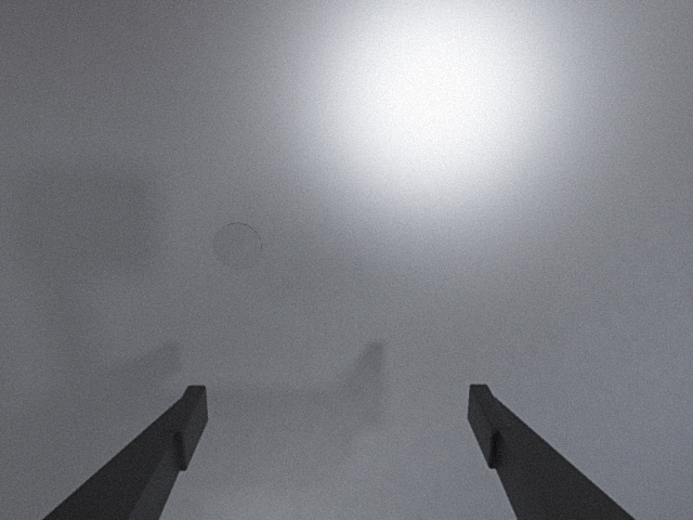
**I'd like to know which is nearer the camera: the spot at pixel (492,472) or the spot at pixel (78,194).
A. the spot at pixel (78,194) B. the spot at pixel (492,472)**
A

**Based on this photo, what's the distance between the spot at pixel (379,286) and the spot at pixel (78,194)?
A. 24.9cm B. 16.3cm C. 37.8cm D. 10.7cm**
B

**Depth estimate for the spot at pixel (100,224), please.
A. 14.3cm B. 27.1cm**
B

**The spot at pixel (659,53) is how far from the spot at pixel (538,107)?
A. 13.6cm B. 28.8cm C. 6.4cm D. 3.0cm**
C

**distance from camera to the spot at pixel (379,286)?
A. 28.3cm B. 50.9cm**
A

